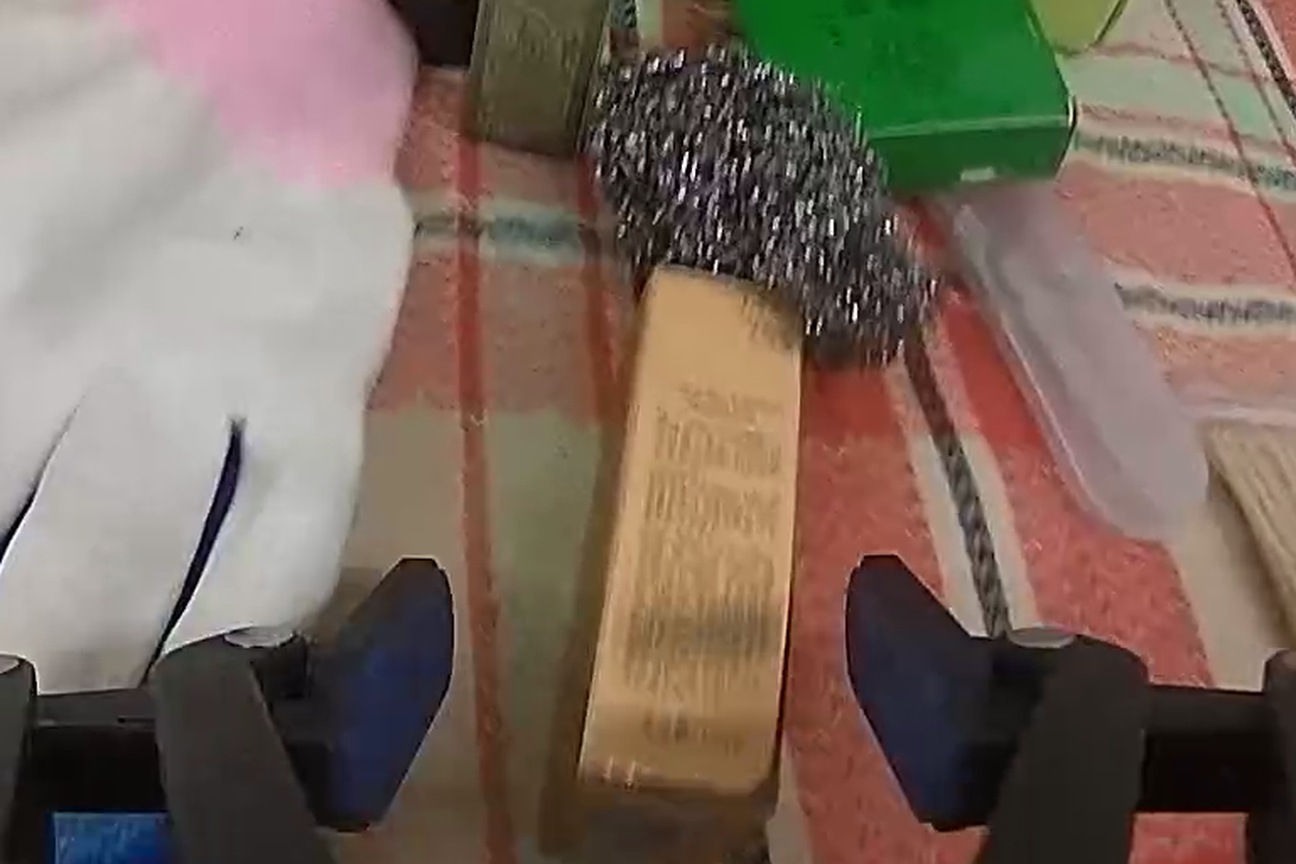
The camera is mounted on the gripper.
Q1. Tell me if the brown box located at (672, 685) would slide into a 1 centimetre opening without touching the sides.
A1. nope

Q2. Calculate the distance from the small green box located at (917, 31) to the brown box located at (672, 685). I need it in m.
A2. 0.157 metres

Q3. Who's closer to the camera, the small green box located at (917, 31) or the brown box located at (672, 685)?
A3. the brown box

